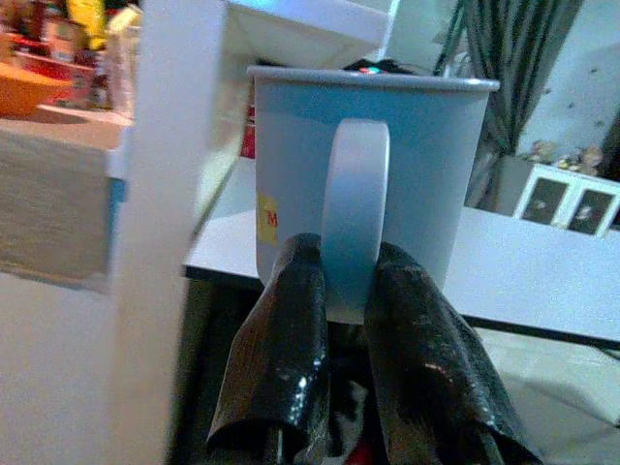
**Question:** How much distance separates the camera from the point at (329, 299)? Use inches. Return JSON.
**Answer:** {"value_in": 3}

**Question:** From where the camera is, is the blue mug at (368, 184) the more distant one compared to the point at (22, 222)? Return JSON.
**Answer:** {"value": false}

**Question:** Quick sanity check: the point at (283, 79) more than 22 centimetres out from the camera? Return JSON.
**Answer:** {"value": false}

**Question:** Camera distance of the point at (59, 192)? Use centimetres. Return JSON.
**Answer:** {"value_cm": 49}

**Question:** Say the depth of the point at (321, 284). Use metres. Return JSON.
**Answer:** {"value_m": 0.07}

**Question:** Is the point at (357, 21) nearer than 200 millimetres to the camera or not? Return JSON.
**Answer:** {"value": false}

